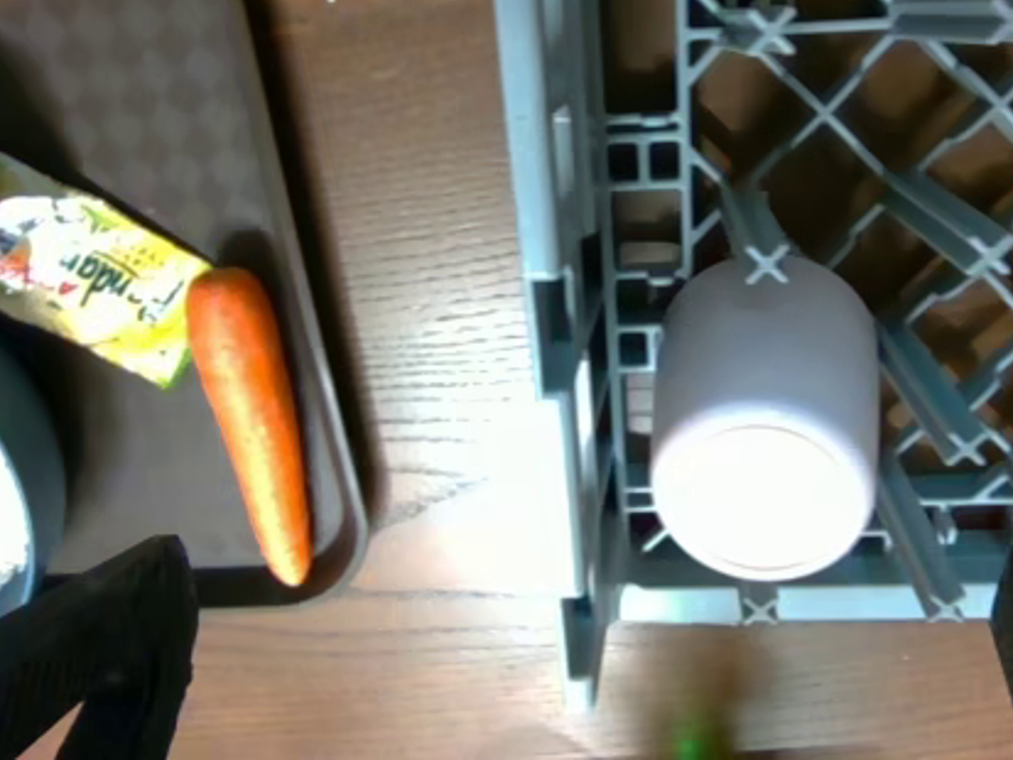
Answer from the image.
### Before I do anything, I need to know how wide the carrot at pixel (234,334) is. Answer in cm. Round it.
approximately 3 cm

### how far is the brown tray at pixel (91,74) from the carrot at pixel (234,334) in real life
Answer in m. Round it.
approximately 0.10 m

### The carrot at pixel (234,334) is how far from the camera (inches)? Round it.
approximately 11 in

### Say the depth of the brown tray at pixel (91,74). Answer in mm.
approximately 277 mm

